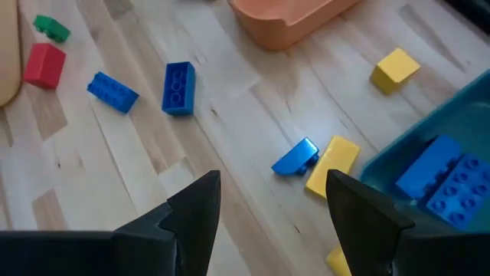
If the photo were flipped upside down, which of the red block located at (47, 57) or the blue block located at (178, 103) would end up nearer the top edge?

the blue block

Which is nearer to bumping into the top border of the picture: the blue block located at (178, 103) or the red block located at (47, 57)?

the red block

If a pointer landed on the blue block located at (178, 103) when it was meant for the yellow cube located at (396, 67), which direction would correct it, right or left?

right

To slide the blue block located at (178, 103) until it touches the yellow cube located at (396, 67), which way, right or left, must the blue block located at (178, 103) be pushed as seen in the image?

right

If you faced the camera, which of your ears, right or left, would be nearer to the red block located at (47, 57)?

right

